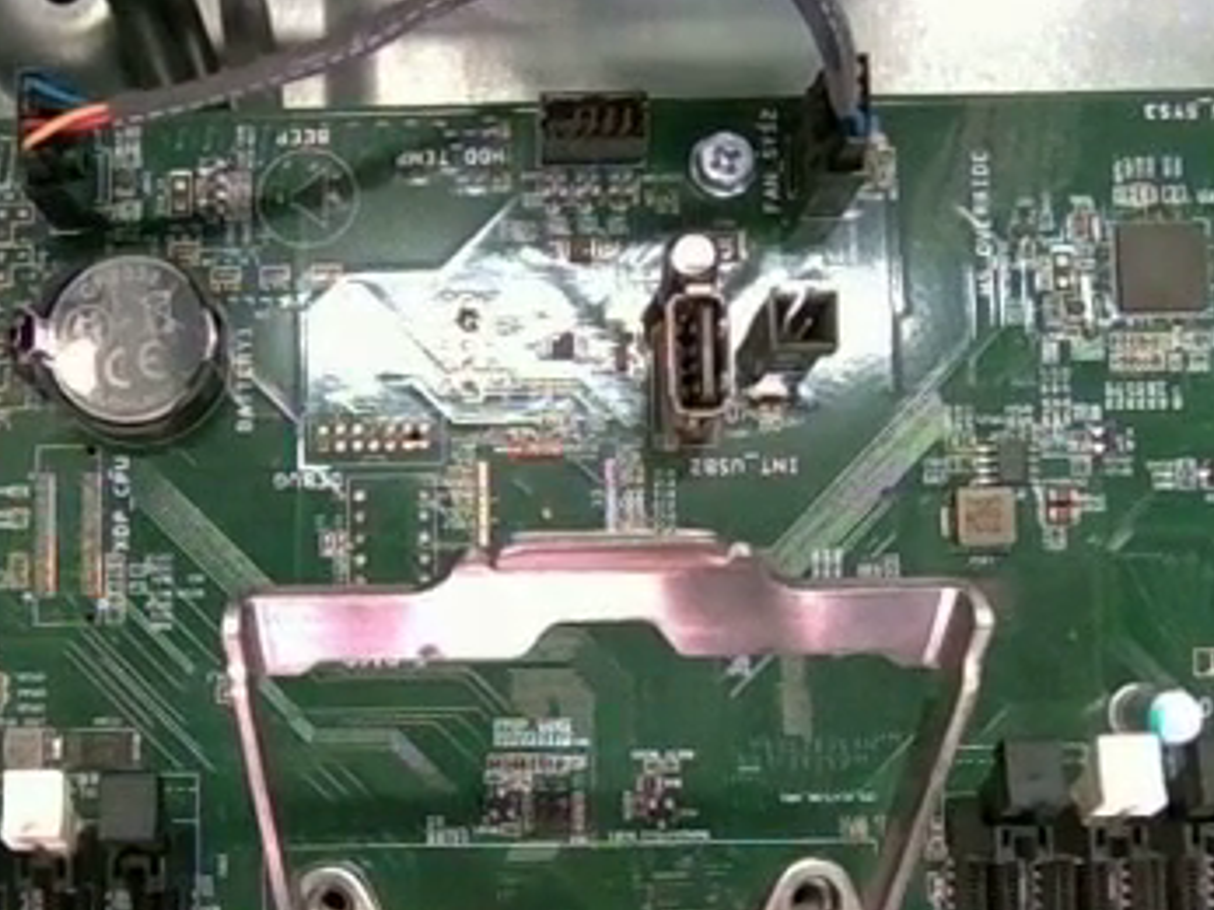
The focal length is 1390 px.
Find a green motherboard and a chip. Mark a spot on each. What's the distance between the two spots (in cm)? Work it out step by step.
Green motherboard: at (1047, 376), depth ≈ 16.4 cm
Chip: at (1163, 264), depth ≈ 16.4 cm
Offset across the image ≈ 2.0 cm
Depth offset = 16.4 - 16.4 = 0.0 cm
Distance = sqrt(offset across the image^2 + depth offset^2) = sqrt(2.0^2 + 0.0^2) = 2.0 cm
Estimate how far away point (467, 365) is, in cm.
16.5
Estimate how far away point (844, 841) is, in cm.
16.1
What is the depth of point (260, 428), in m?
0.17
